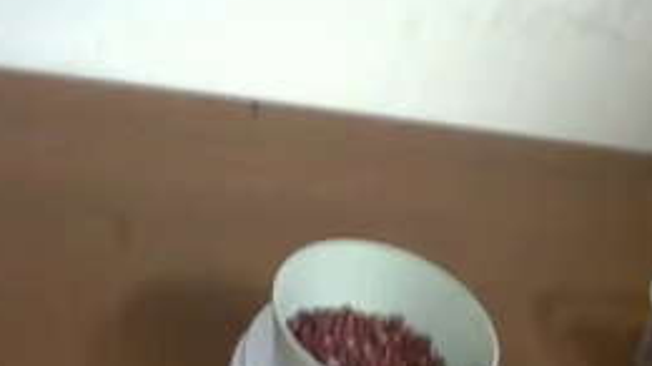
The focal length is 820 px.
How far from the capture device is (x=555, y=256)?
0.680 meters

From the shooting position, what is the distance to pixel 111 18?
67.6cm

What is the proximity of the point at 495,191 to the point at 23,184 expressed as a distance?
15.90 inches

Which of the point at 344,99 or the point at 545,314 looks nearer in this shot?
the point at 545,314

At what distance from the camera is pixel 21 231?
1.669 feet

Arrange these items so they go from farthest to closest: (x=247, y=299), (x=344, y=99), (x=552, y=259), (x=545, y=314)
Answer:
(x=344, y=99) → (x=552, y=259) → (x=545, y=314) → (x=247, y=299)

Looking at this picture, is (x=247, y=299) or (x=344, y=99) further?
(x=344, y=99)

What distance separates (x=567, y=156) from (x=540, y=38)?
136 millimetres

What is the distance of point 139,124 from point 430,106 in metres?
0.300

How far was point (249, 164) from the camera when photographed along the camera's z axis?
2.148 feet

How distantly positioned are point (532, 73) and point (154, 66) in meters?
0.377

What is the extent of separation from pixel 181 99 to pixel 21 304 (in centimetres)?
29.5

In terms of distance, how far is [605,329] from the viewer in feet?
1.998

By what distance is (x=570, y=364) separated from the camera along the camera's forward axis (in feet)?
1.823

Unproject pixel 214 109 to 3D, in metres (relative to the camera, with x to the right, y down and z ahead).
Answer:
(-0.094, -0.062, 0.714)

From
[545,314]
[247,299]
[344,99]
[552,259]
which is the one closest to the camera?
[247,299]

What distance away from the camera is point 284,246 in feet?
1.888

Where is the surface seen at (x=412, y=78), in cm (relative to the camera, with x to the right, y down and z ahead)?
(8.5, -9.9, 79.4)

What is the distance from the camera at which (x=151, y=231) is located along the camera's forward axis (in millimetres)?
546

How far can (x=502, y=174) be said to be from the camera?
30.79 inches

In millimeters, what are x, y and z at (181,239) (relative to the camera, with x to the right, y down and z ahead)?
(-95, 39, 550)

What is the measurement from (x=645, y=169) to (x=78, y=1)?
62.2 centimetres

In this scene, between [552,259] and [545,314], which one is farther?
[552,259]
